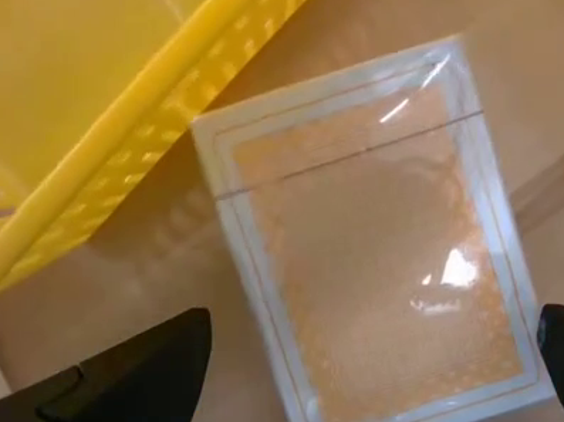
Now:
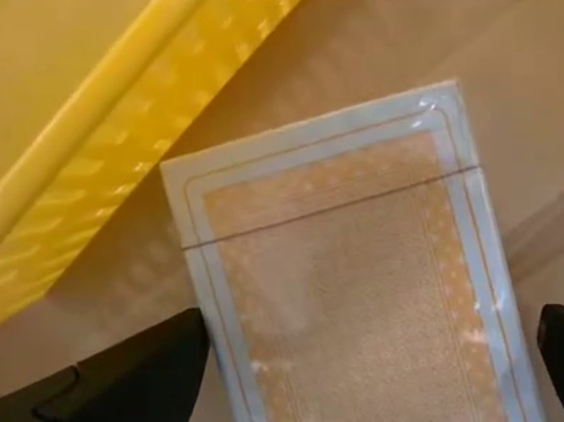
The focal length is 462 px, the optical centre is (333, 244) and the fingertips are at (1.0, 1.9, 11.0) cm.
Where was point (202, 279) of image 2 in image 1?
[234, 227]
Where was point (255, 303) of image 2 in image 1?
[282, 246]
